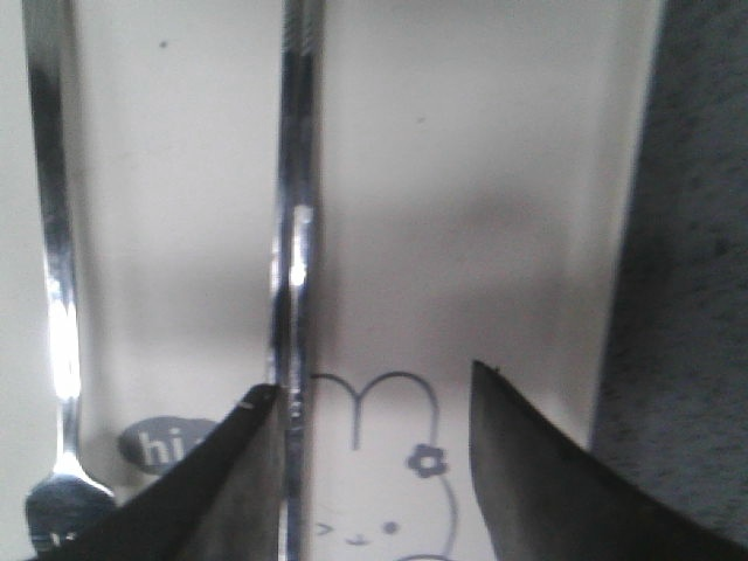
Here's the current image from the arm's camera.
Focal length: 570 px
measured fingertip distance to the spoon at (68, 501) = 8.9 cm
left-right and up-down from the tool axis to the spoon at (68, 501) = 7.9 cm to the left, 3.6 cm down
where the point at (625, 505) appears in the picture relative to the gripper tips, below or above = below
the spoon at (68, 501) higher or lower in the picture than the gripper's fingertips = lower
